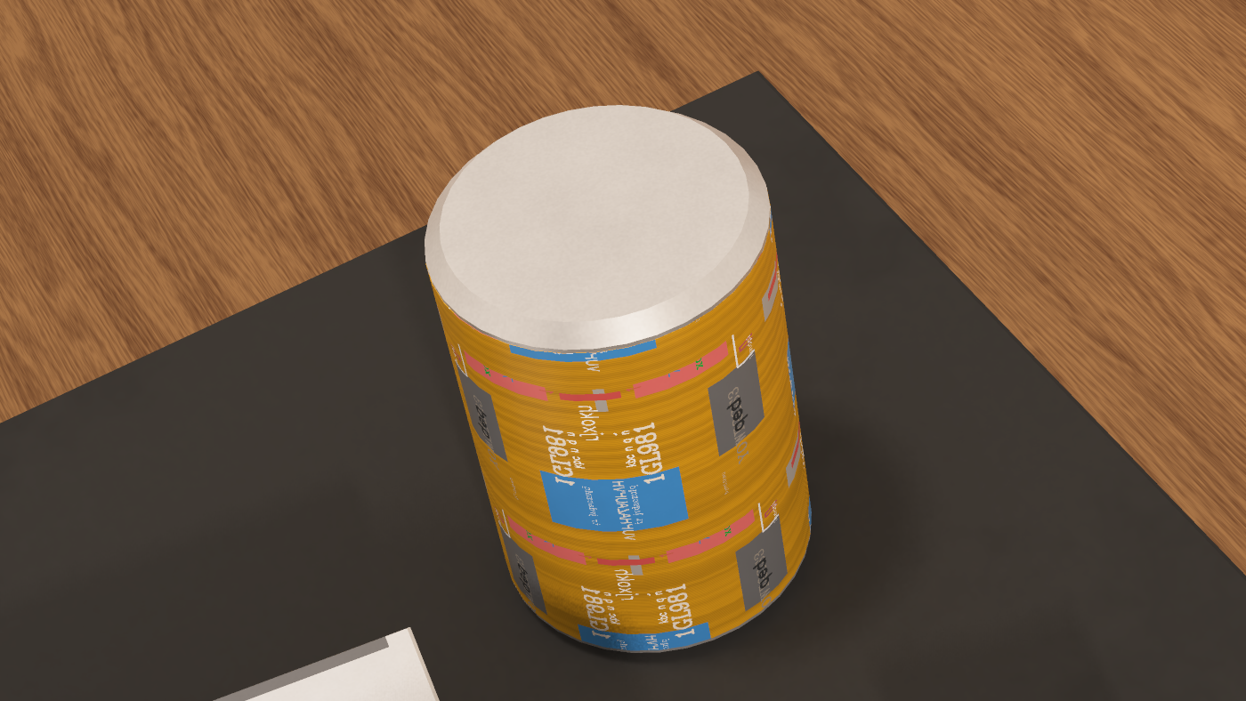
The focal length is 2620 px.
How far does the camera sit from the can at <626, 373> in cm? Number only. 53.5
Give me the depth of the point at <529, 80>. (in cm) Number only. 221.0
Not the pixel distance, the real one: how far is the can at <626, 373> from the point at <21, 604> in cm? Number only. 19.4
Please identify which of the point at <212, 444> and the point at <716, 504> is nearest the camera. point at <716, 504>
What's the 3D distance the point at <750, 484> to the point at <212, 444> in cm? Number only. 16.5
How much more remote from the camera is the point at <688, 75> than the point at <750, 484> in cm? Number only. 161.0
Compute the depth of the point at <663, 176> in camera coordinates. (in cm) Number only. 55.6
